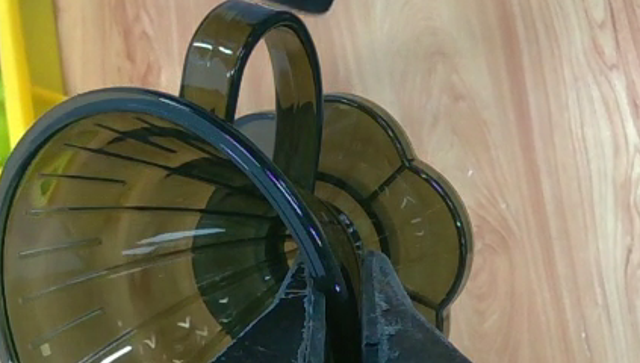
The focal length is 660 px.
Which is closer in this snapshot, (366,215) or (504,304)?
(366,215)

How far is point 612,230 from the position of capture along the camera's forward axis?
339 millimetres

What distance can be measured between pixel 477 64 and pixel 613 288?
145 millimetres

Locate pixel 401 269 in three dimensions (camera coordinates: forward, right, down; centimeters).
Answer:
(17.9, 2.3, 2.4)

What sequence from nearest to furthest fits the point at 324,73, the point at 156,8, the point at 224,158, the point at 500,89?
1. the point at 224,158
2. the point at 500,89
3. the point at 324,73
4. the point at 156,8

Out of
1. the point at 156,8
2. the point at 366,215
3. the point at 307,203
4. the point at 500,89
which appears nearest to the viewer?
the point at 307,203

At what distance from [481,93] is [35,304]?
27.4 cm

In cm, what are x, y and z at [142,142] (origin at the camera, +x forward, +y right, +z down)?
(15.5, -4.1, -0.9)

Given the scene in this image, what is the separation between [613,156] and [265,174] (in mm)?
277

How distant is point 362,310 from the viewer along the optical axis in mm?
109

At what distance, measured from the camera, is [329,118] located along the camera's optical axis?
0.18 metres

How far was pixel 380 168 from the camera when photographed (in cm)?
18.1

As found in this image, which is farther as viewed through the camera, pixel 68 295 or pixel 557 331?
pixel 557 331

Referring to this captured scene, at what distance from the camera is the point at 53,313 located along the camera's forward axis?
17.2cm

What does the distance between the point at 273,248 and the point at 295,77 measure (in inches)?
2.07

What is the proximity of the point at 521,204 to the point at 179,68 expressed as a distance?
24.0cm

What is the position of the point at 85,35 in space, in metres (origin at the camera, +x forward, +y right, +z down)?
(0.476, -0.167, -0.104)

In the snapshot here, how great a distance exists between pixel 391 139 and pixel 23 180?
0.09 metres

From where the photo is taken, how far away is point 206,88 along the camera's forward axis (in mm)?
134

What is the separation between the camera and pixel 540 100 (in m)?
0.36

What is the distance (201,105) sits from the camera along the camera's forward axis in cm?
13.4

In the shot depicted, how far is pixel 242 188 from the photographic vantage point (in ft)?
0.57

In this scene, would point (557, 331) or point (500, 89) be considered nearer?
point (557, 331)
